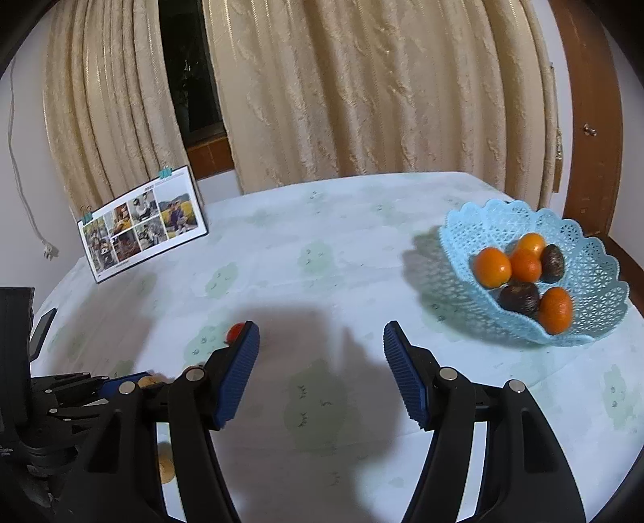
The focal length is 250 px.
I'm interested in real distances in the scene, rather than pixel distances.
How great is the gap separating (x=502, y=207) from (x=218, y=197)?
0.82 metres

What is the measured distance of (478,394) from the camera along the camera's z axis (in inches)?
2.54

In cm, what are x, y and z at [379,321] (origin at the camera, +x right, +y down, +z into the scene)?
(5.1, 4.9, 20.2)

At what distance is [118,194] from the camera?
0.64 metres

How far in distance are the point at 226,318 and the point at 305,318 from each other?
3.34 inches

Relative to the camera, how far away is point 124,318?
26.2cm

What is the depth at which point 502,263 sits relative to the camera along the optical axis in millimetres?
182

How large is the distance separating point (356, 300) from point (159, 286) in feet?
0.93

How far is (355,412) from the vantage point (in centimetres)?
14.1

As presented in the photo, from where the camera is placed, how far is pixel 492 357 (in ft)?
0.48

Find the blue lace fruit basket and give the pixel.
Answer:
(572, 322)

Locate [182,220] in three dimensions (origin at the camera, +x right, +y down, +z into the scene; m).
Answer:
(-0.262, -0.082, 0.417)

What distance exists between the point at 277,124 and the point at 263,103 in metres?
0.08

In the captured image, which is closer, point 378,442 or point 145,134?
point 378,442

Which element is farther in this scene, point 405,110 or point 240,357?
point 405,110

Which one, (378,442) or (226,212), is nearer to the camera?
(378,442)

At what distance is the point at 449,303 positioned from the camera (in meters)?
0.20

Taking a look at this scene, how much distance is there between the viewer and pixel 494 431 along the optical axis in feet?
0.17
